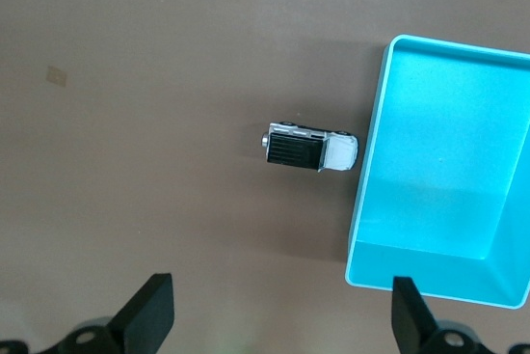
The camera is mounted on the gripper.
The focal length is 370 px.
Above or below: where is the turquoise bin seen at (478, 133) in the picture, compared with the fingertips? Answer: Above.
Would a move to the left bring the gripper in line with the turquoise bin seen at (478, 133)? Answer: No.
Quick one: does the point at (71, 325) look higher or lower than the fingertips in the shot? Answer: Lower.
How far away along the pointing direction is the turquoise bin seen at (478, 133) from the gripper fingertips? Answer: 36.8 cm.
